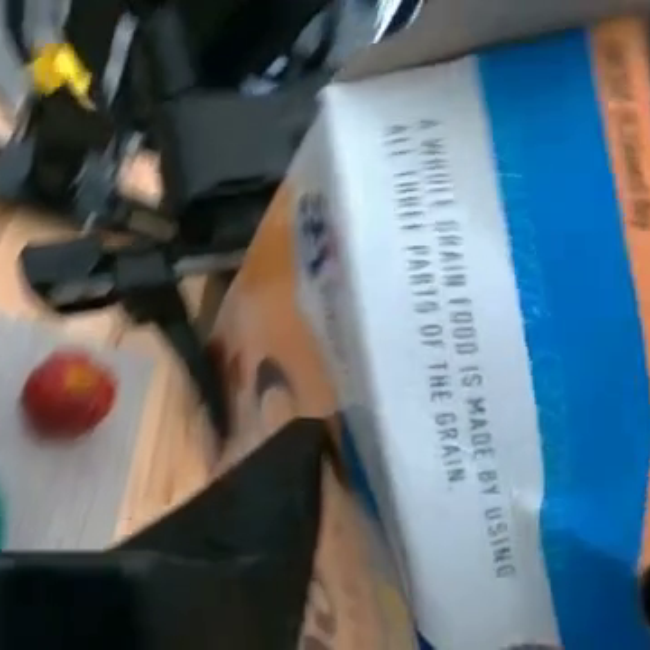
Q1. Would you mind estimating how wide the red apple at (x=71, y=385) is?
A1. 7.4 cm

